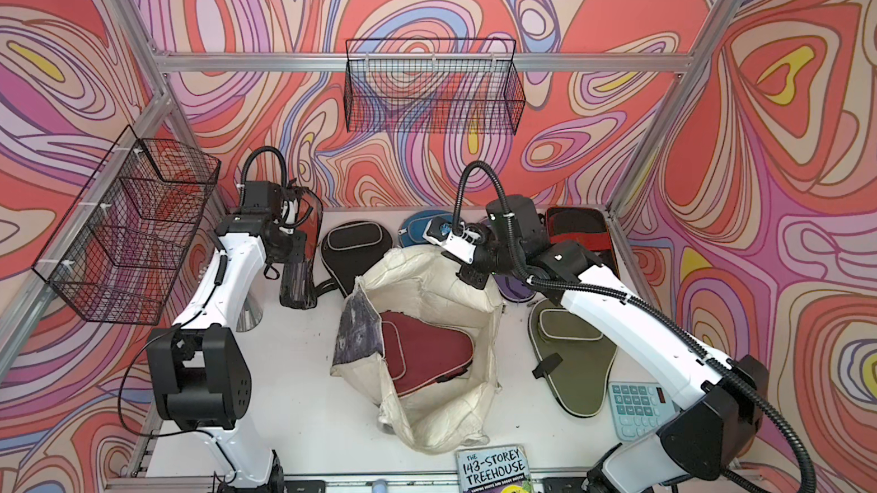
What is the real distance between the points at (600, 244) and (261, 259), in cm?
88.9
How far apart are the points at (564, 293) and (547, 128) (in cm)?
66.8
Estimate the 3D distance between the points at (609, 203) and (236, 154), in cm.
109.3
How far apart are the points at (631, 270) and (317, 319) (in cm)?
84.0
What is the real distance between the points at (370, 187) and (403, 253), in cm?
50.6
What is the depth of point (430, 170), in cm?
117.2
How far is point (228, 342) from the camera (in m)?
0.472
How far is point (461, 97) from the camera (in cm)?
100.6
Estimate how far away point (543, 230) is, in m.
0.589
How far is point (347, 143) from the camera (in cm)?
109.3
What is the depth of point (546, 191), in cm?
122.8
